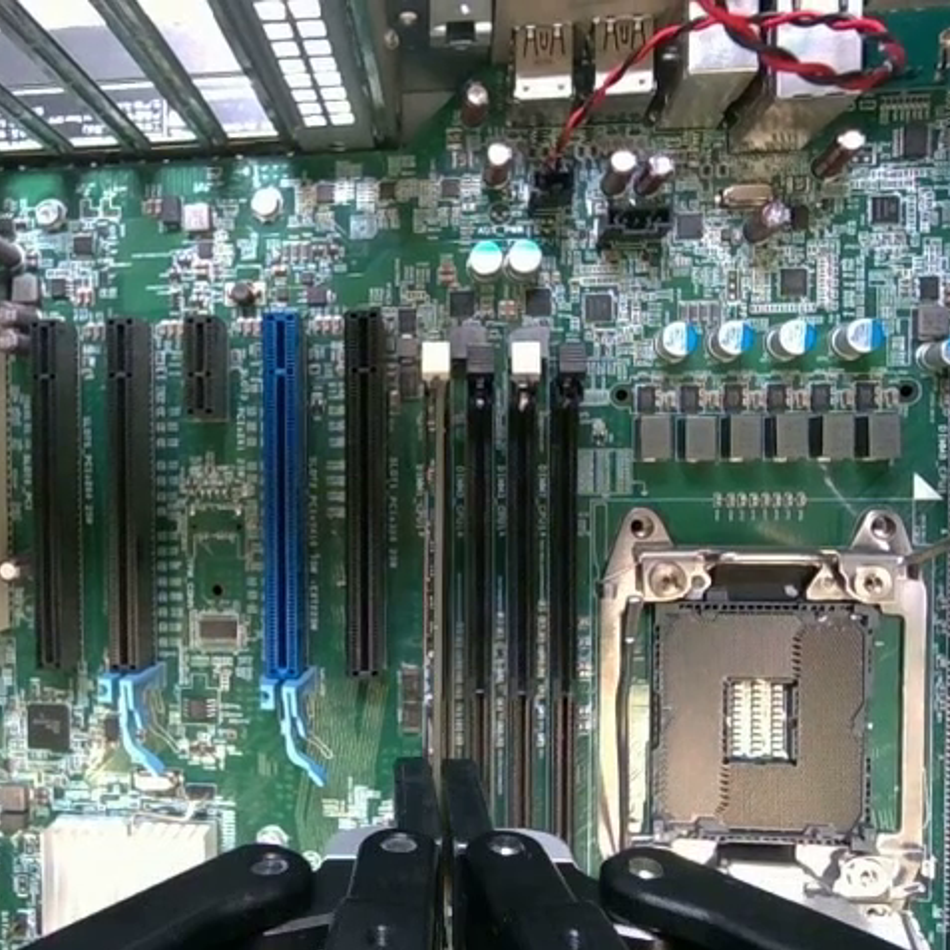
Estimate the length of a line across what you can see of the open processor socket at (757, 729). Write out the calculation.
Real size ≈ 7.7 cm
Edge pixels: (601, 728), (925, 731)
Size in pixels = sqrt((925 - 601)^2 + (731 - 728)^2) = 324 px
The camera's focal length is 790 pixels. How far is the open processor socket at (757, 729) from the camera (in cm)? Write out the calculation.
Distance from the camera = focal length * real size / size in pixels = 790 * 7.7 / 324 = 18.8 cm
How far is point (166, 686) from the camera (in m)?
0.207
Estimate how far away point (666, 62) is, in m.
0.174
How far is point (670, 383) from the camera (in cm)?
19.2
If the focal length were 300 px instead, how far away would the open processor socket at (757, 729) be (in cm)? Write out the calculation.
Distance from the camera = focal length * real size / size in pixels = 300 * 7.7 / 324 = 7.1 cm
